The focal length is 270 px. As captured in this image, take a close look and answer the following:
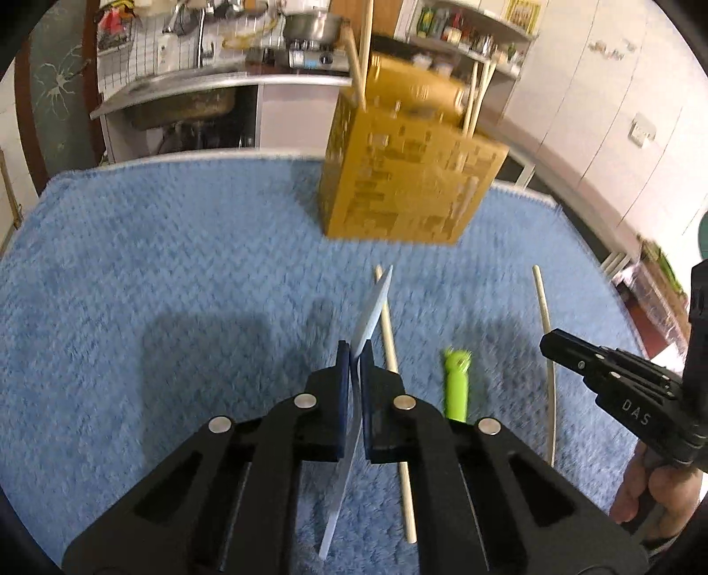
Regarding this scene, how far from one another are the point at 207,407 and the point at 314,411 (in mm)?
110

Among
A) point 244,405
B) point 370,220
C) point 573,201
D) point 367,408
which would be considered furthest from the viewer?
point 573,201

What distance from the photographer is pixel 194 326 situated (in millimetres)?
171

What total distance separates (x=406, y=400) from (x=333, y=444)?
27mm

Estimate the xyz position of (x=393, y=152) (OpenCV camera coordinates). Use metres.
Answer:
(0.031, -0.101, 0.194)

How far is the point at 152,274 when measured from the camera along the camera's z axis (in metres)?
0.185

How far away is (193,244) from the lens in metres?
0.215

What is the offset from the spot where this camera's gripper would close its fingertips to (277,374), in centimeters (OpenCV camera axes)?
(-4.9, 2.6, 3.6)

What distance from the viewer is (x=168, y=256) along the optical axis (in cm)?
20.0

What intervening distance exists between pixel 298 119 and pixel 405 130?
0.955 metres

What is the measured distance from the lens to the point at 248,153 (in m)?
0.323

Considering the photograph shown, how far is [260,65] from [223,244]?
113.0 cm

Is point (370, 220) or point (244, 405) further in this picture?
point (370, 220)

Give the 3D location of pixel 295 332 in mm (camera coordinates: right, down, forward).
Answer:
(-41, 36, 189)

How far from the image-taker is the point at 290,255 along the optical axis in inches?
9.13

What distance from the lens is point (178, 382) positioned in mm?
144

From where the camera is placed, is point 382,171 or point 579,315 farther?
point 579,315

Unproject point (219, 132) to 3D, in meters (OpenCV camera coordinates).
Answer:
(-0.693, -0.774, 1.140)

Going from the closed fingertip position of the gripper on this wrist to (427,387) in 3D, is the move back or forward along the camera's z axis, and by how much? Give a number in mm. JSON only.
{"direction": "forward", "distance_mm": 53}

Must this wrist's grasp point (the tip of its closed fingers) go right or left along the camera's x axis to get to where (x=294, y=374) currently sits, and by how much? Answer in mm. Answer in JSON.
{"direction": "left", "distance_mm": 39}

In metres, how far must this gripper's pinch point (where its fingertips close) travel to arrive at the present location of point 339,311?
0.080

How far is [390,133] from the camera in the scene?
0.589ft

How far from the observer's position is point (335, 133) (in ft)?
0.699

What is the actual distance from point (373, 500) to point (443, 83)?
0.351 metres

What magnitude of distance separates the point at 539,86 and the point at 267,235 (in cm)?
181.7

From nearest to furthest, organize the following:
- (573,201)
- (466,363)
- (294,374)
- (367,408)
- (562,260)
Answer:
(367,408), (294,374), (466,363), (562,260), (573,201)

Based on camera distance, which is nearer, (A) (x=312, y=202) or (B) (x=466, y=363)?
(B) (x=466, y=363)
